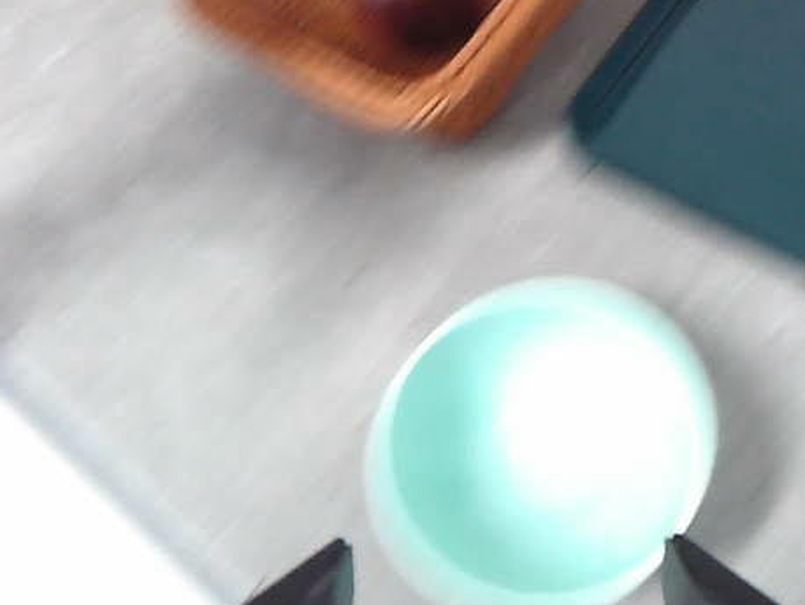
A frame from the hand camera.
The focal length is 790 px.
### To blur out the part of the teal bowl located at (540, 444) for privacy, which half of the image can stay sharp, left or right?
left

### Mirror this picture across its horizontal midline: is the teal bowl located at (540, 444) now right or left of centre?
right

